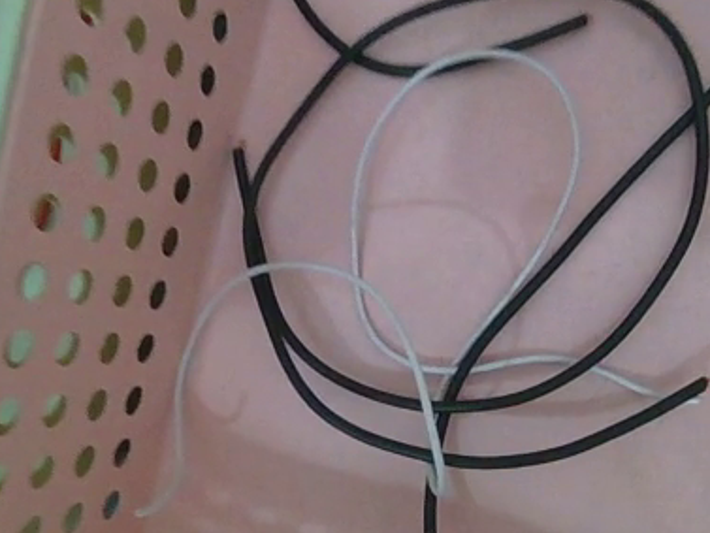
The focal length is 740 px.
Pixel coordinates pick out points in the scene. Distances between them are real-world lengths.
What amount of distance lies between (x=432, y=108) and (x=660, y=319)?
0.08m

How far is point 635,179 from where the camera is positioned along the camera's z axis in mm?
189

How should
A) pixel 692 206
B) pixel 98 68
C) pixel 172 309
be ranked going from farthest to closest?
1. pixel 172 309
2. pixel 692 206
3. pixel 98 68

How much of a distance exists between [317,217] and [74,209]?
0.07 metres

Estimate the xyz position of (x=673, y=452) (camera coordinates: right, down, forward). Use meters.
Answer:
(0.081, 0.047, 0.183)

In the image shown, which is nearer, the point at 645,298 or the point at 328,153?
the point at 645,298

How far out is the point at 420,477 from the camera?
0.650 ft

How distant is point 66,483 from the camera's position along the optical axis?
0.18 m

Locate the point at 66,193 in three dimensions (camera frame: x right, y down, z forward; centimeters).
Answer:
(-6.2, -1.6, 16.0)

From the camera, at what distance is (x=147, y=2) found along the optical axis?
0.17 metres

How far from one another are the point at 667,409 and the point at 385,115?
108 millimetres

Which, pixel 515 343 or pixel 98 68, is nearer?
pixel 98 68

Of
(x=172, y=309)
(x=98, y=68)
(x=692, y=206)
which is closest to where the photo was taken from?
(x=98, y=68)

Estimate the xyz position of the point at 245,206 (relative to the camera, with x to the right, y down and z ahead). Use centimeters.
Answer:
(-3.1, -1.7, 21.1)

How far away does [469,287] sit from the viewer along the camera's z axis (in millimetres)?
199

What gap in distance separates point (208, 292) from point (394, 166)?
65mm

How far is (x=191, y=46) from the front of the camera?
7.40 inches

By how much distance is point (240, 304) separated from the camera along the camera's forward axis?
21.4 centimetres

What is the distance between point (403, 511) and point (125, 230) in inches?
4.11

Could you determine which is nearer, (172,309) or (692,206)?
(692,206)

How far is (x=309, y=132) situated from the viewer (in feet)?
0.70

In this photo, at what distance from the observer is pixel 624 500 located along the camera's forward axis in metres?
0.18

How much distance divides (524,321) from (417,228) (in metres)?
0.04
